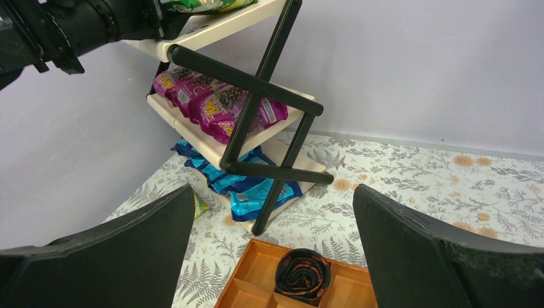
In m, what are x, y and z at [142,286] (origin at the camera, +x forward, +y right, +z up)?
(0.092, -0.044, -0.043)

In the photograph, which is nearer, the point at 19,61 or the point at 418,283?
the point at 418,283

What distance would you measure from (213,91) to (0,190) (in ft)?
1.80

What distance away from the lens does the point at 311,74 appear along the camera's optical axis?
0.77 meters

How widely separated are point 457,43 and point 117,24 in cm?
61.1

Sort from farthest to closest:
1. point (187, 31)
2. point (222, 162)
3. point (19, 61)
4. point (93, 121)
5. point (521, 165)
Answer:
point (93, 121), point (521, 165), point (222, 162), point (187, 31), point (19, 61)

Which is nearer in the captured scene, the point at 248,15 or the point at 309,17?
the point at 248,15

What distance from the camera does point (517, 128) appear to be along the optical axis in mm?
608

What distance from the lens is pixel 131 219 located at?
0.315ft

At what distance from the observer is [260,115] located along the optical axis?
0.50m

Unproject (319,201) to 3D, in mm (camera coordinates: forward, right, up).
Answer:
(664, 107, -105)

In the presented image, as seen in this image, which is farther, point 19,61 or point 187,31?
point 187,31

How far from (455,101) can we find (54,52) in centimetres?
73.6

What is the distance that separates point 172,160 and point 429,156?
0.78m

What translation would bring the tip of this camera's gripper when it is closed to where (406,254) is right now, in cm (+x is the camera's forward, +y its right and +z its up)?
(-6.0, 4.3, -1.3)

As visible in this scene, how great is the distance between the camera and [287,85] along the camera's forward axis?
835 mm

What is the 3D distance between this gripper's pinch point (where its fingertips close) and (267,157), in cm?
60.3

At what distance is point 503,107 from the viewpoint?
595mm

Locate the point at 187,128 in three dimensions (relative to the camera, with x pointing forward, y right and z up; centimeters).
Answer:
(60.5, -19.1, 6.3)

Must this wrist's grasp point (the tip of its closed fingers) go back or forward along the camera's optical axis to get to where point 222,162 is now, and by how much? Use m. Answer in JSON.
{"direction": "forward", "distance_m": 0.338}

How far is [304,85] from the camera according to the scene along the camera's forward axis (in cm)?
80.4

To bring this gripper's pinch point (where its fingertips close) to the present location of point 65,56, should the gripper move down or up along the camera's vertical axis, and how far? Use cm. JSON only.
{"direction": "up", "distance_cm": 12.7}

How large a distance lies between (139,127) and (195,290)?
56.5 centimetres

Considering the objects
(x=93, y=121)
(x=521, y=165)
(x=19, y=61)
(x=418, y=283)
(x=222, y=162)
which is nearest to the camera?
(x=418, y=283)

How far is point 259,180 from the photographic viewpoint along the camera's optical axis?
675mm

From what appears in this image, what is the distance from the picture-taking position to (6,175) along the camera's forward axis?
635mm

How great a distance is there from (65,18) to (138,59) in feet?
2.04
